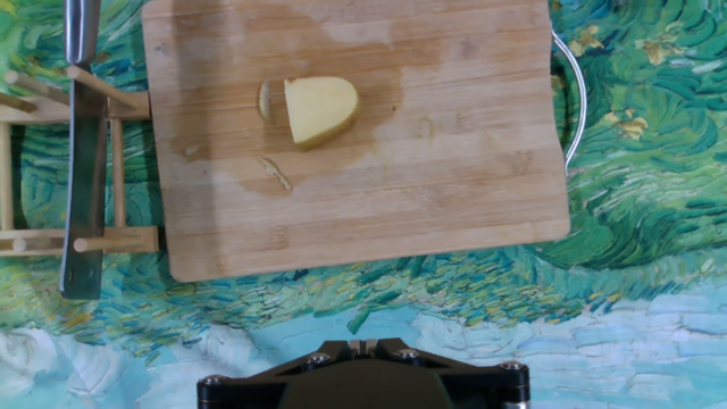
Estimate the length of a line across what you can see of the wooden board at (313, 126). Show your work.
Physical size ≈ 32.7 cm
Opposite edges: (156, 142), (551, 103)
Size in pixels = √((551 - 156)² + (142 - 103)²) = 397 px
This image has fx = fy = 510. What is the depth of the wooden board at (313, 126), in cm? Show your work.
Depth = focal length · physical size / size in pixels = 510 · 32.7 / 397 = 42.0 cm
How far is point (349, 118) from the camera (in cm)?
40.1
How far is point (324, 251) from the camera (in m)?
0.426
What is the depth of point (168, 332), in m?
0.440
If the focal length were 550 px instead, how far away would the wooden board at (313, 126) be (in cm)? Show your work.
Depth = focal length · physical size / size in pixels = 550 · 32.7 / 397 = 45.3 cm
